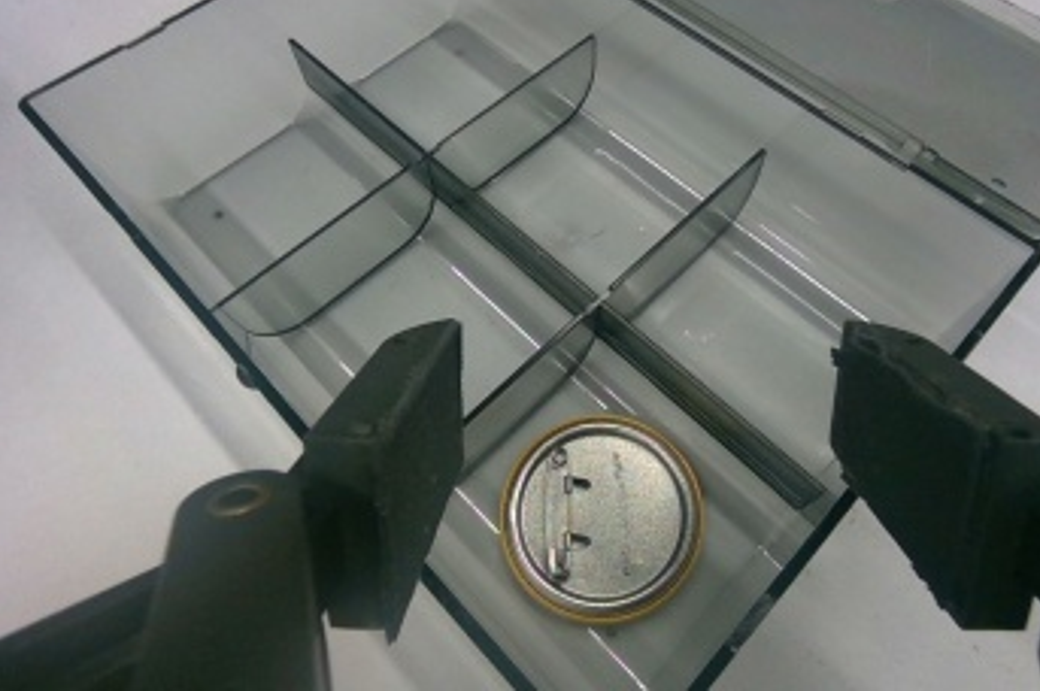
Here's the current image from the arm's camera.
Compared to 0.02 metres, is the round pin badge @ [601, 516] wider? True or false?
true
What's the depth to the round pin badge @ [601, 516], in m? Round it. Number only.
0.14
